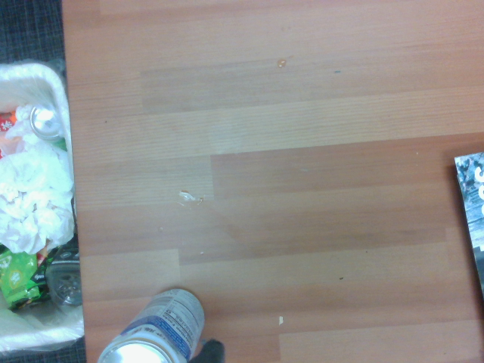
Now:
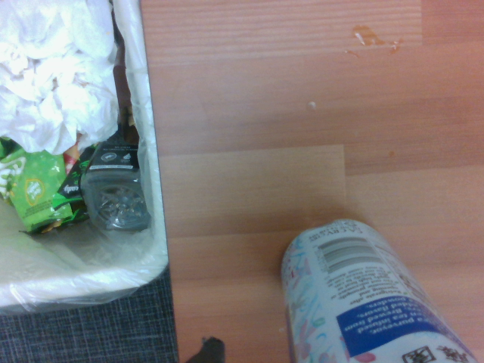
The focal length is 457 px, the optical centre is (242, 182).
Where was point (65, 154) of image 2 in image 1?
[38, 253]
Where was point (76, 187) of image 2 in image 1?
[42, 276]
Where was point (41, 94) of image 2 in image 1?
[25, 214]
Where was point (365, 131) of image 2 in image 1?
[188, 242]
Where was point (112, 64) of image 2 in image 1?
[71, 196]
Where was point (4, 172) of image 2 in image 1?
out of view
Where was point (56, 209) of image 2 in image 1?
[28, 290]
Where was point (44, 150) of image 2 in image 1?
[23, 251]
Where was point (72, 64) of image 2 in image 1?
[46, 195]
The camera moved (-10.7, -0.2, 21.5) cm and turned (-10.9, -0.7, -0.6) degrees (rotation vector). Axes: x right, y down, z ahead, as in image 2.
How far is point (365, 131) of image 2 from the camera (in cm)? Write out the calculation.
Match in image 1: (188, 242)
Lens distortion: small
With the camera's turn undone = (188, 242) rotated by (10.9, 0.7, 0.6) degrees = (194, 154)
Shift in x = 194 - 365 = -171 px
Pixels from centre = 194 - 242 = -48 px
Depth = (focal length × move right - pixels from centre × move ahead) / shift = (457 × (-10.7) - (-48) × 21.5) / (-171) = (-4889.9 - (-1032)) / (-171) = -3857.9 / (-171) = 22.6 cm
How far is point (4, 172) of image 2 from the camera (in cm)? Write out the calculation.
Match in image 1: out of view, so can't triangulate
Estimated depth ≈ 41.1 cm
